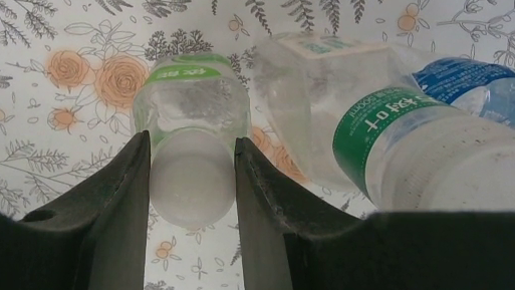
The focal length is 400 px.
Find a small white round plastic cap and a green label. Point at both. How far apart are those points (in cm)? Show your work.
Small white round plastic cap: at (192, 186), depth: about 13.8 cm
Green label: at (372, 114), depth: about 13.3 cm
Offset across the image: about 6.6 cm
Depth offset = 13.8 - 13.3 = 0.5 cm
Straight-line distance = sqrt(offset across the image^2 + depth offset^2) = sqrt(6.6^2 + 0.5^2) = 6.6 cm
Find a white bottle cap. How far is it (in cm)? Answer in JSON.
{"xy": [457, 163], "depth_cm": 9.3}
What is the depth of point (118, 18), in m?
0.282
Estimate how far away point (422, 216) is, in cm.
3.4
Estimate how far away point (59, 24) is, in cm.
28.2
